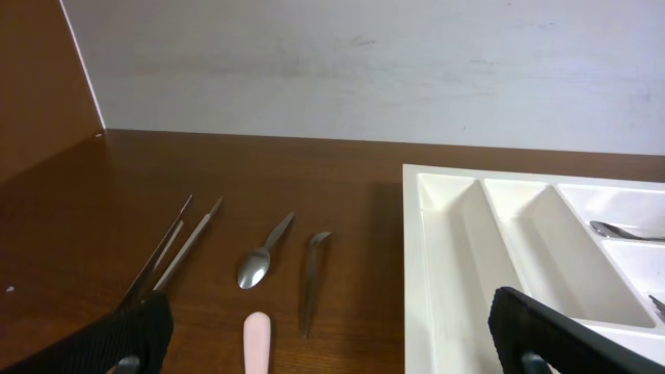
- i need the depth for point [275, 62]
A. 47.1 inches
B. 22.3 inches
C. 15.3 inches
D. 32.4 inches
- B
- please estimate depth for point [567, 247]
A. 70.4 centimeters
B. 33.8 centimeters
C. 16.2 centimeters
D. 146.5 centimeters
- B
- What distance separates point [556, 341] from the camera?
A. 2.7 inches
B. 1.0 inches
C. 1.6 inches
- A
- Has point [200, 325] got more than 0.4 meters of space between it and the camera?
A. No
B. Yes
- A
